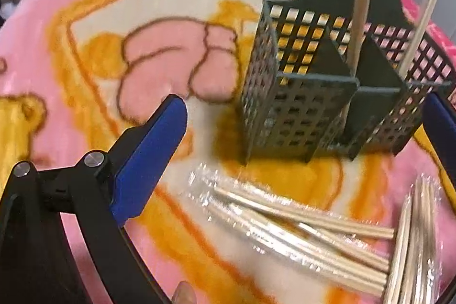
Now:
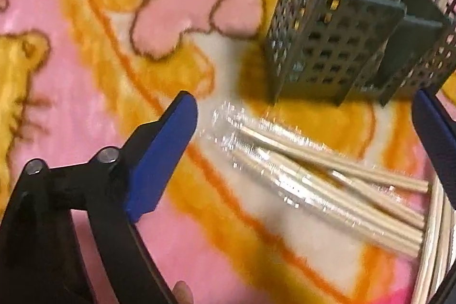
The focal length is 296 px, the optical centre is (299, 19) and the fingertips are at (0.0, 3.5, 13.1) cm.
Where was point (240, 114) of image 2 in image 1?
[214, 175]
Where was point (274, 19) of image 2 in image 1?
[245, 86]
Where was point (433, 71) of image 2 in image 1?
[400, 125]
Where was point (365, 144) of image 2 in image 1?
[332, 197]
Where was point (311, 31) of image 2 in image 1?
[271, 106]
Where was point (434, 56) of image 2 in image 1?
[396, 116]
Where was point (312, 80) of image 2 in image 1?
[280, 143]
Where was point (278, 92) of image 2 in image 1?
[249, 154]
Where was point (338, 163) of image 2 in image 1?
[305, 216]
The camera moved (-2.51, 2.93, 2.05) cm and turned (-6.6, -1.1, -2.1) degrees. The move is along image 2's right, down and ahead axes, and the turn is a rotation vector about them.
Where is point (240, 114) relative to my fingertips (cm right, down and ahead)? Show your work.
Same point in image 1: (214, 175)
Lens distortion: too large to triangulate
Depth ≈ 20.4 cm
Right of the camera ≈ -4.3 cm
Down from the camera ≈ 6.9 cm
From the fingertips = (right, down, depth) - fingertips = (-4.3, 6.9, 20.4) - (0.0, 3.5, 13.1) = (-4.3, 3.4, 7.3) cm
If I closed now, would that point be between the fingertips? no
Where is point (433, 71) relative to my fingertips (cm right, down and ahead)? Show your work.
Same point in image 1: (400, 125)
Lens distortion: too large to triangulate
Depth ≈ 25.0 cm
Right of the camera ≈ 12.4 cm
Down from the camera ≈ 4.7 cm
From the fingertips = (right, down, depth) - fingertips = (12.4, 4.7, 25.0) - (0.0, 3.5, 13.1) = (12.4, 1.2, 11.9) cm
If I closed now, would that point be between the fingertips? no
